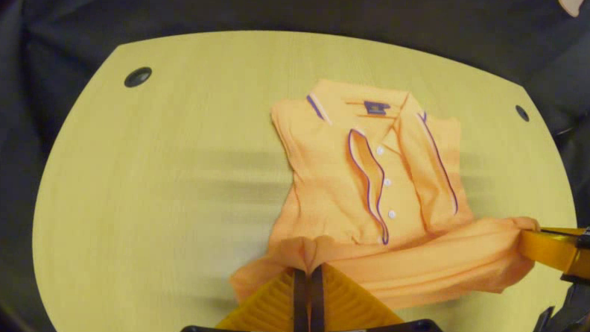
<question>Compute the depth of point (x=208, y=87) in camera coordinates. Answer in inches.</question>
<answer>14.7 in</answer>
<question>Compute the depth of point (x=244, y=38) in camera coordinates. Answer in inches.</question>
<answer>16.8 in</answer>
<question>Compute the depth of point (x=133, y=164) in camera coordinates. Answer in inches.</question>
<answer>12.0 in</answer>
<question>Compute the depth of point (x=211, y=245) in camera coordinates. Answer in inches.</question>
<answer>10.4 in</answer>
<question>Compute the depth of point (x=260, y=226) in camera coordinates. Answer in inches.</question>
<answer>11.0 in</answer>
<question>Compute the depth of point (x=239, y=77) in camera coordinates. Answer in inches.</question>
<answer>15.2 in</answer>
